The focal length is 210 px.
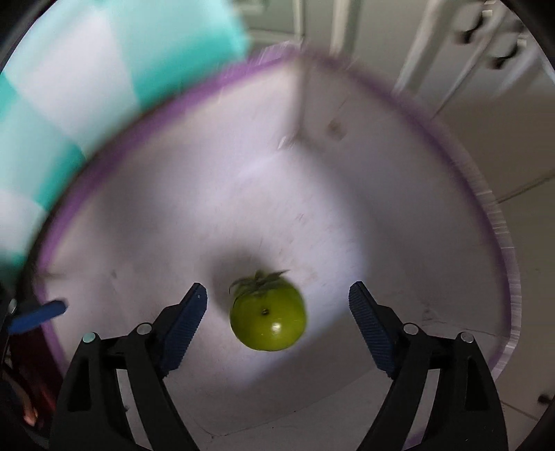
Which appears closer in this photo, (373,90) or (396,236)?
(373,90)

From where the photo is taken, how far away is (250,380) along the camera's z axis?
0.557ft

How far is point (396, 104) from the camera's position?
10.7cm

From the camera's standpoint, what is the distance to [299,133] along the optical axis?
21.0cm

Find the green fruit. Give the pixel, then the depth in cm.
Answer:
(268, 314), 12.9 cm

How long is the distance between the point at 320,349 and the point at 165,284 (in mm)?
164

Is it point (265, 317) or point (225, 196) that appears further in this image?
point (225, 196)

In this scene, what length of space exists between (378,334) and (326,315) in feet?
0.368

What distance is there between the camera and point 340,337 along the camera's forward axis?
0.564 feet

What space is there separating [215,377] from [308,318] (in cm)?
11.3

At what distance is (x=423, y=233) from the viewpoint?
0.156 meters

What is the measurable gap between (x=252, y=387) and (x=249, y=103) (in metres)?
0.256

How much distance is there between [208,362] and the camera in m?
0.174

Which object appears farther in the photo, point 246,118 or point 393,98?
point 246,118

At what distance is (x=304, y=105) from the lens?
0.595 feet

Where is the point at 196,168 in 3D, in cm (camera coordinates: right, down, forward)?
(-7.4, -5.5, 17.6)

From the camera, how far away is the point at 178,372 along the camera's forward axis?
0.171m

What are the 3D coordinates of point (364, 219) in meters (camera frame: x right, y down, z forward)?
(0.078, -0.010, 0.191)
